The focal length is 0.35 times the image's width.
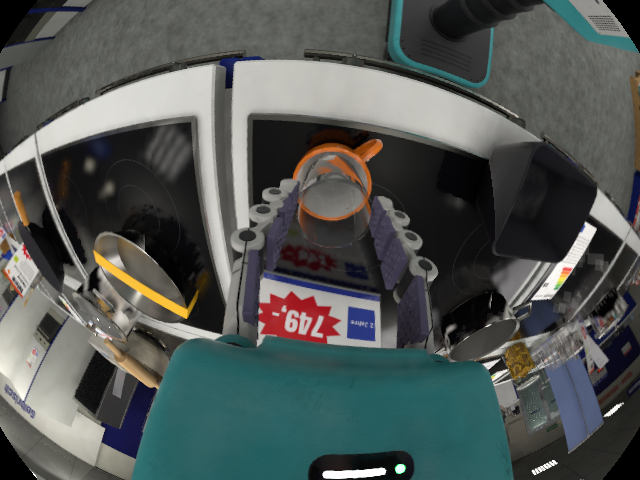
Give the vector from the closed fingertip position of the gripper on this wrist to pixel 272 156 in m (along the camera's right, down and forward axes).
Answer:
(-0.066, -0.080, 0.097)

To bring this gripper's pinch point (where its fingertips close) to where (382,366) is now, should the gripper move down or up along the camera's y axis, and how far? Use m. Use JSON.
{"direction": "down", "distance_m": 0.047}

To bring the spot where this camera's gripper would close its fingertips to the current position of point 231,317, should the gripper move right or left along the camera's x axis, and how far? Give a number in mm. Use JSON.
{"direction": "left", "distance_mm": 39}

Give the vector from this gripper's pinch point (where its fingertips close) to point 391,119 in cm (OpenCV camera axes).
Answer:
(7.0, -11.7, 6.8)

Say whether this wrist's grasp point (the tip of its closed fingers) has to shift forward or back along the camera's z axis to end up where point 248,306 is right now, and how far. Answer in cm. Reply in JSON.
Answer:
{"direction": "back", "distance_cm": 8.3}

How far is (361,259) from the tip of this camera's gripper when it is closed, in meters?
0.192

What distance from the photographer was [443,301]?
38.0 cm

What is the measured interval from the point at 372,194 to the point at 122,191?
0.408m

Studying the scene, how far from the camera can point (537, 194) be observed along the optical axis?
9.14 inches

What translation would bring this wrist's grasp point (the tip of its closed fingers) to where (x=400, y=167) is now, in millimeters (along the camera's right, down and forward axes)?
(85, -68, 96)

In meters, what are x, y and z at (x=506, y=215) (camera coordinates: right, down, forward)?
(0.192, -0.025, 0.172)

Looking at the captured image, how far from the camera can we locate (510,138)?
0.203m

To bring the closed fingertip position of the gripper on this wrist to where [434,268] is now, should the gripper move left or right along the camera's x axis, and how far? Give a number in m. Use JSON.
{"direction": "right", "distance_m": 0.044}

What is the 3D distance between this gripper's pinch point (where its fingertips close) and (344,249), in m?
0.174

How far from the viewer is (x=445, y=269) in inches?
13.07

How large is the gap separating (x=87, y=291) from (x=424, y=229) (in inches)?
28.76

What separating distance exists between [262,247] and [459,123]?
26.5cm

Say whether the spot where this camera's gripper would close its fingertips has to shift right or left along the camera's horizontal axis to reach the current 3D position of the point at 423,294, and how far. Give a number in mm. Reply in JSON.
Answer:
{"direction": "right", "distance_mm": 32}

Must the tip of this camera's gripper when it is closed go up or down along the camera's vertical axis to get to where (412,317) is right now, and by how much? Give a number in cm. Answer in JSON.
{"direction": "down", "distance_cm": 4.8}

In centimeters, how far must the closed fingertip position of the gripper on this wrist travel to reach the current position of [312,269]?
20.7
